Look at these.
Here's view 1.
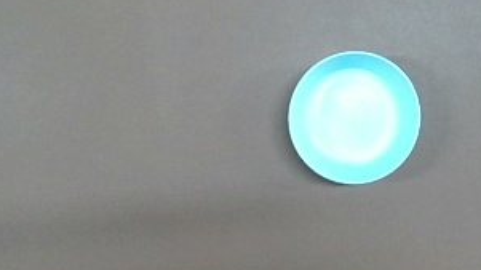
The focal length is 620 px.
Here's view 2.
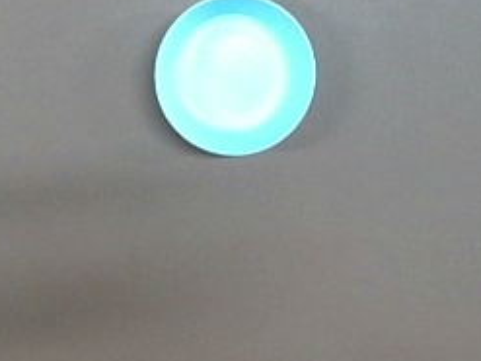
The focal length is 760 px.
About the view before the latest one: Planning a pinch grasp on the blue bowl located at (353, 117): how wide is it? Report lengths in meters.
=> 0.123 m.
